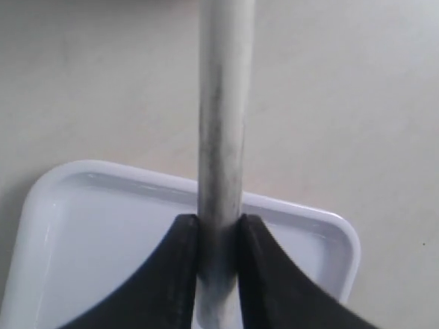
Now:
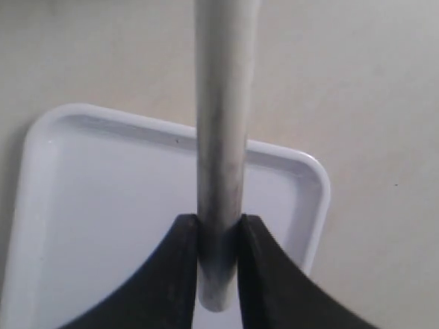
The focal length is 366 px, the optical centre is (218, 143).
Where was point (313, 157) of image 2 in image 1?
[340, 214]
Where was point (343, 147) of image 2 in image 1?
[371, 204]
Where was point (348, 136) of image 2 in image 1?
[377, 192]
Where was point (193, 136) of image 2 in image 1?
hidden
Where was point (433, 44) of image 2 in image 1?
out of view
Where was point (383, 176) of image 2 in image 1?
[410, 234]
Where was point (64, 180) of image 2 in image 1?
[69, 239]
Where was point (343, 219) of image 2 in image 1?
[367, 280]
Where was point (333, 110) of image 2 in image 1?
[363, 165]
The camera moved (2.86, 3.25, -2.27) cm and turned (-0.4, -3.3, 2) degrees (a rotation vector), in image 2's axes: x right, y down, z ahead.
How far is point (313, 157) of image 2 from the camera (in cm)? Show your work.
Same point in image 1: (340, 214)
Lens distortion: small
With the camera's turn undone = (340, 214) rotated by (0.4, 3.3, -2) degrees = (366, 208)
Shift in x = 366 − 313 = 53 px
Pixels from centre = 366 − 218 = 148 px
Depth = (focal length × move right − pixels from centre × move ahead) / shift = (366 × 2.86 − 148 × (-2.27)) / 53 = (1046.76 − (-335.96)) / 53 = 1382.72 / 53 = 26.1 cm
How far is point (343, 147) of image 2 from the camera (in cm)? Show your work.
Same point in image 1: (371, 204)
Lens distortion: small
With the camera's turn undone = (371, 204) rotated by (0.4, 3.3, -2) degrees = (398, 197)
Shift in x = 398 − 343 = 55 px
Pixels from centre = 398 − 218 = 180 px
Depth = (focal length × move right − pixels from centre × move ahead) / shift = (366 × 2.86 − 180 × (-2.27)) / 55 = (1046.76 − (-408.6)) / 55 = 1455.36 / 55 = 26.5 cm
